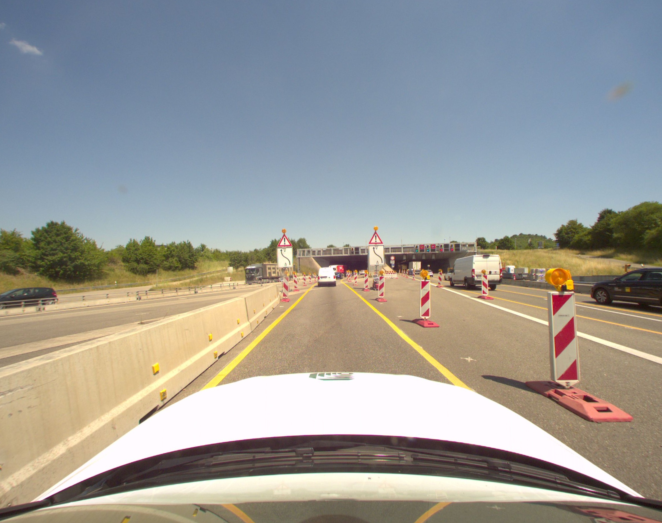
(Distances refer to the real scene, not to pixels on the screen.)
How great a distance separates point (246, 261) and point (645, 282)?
6944 cm

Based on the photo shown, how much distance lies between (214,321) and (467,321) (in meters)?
7.06

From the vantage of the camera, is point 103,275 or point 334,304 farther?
point 103,275

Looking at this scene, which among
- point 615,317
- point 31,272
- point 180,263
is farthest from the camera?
point 180,263

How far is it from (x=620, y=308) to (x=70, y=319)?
2208 centimetres

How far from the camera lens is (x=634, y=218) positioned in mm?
53260

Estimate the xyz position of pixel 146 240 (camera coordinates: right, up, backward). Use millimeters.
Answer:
(-42055, 4734, -61349)

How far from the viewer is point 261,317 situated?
8.15 metres

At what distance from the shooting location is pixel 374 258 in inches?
851

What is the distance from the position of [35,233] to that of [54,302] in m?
36.8

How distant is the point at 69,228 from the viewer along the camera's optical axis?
43.8 m

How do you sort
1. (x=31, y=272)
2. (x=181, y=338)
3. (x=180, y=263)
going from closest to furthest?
1. (x=181, y=338)
2. (x=31, y=272)
3. (x=180, y=263)

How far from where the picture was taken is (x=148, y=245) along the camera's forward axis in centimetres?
5966

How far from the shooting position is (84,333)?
23.8ft

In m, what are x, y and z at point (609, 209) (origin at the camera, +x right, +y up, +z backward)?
(72.50, 13.16, -71.92)

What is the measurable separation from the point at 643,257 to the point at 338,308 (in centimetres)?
6422

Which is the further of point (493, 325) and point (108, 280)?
point (108, 280)

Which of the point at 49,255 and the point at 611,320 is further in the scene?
the point at 49,255

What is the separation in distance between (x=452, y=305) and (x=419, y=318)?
400 cm

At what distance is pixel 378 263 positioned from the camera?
850 inches

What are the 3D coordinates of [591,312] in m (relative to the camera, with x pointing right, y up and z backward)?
(9.29, -1.81, -9.74)

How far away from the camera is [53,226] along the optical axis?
1655 inches

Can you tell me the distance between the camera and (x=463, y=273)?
70.9 ft
